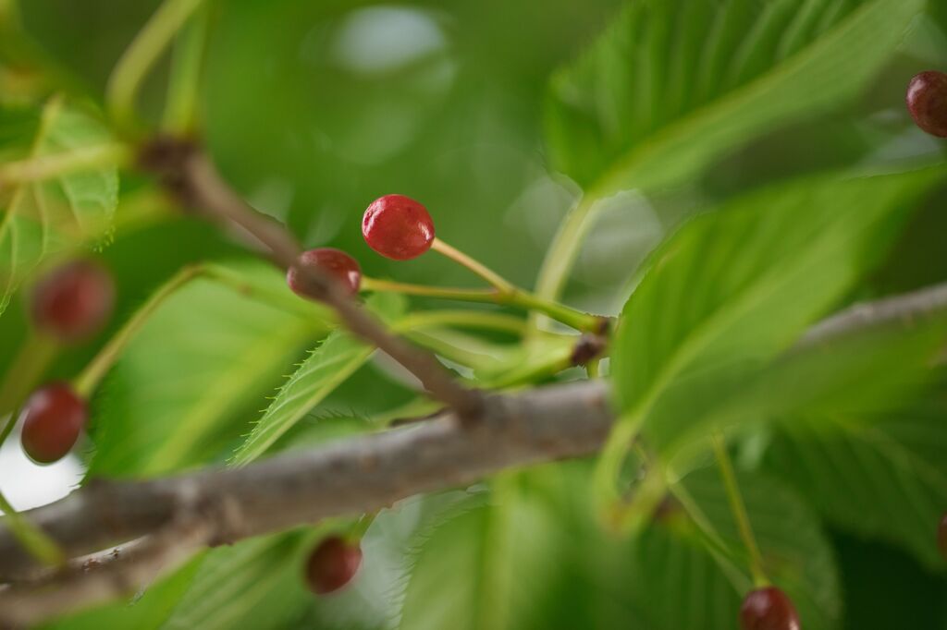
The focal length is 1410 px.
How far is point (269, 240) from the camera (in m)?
0.14
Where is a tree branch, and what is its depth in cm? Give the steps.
Position in the image: (287, 251)
Edge pixels: (151, 144), (477, 414)
Size in pixels = √((477 - 151)² + (414 - 144)²) = 423 px
True size ≈ 4.5 cm
Depth = focal length · true size / size in pixels = 1410 · 4.5 / 423 = 15.0 cm
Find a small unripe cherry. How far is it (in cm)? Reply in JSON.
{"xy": [73, 301], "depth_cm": 14.6}
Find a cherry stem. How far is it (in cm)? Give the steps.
Position in the image: (492, 297)
Edge pixels: (362, 278), (602, 320)
Size in pixels = √((602 - 362)² + (320 - 278)²) = 244 px
True size ≈ 3.1 cm
Depth = focal length · true size / size in pixels = 1410 · 3.1 / 244 = 17.9 cm
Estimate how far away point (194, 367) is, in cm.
22.8
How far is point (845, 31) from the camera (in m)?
0.19
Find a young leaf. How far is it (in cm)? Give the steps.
Position in the image: (191, 379)
Edge pixels: (89, 471), (286, 289)
Size in pixels = √((286 - 89)² + (471 - 289)²) = 268 px
True size ≈ 4.3 cm
Depth = focal length · true size / size in pixels = 1410 · 4.3 / 268 = 22.6 cm
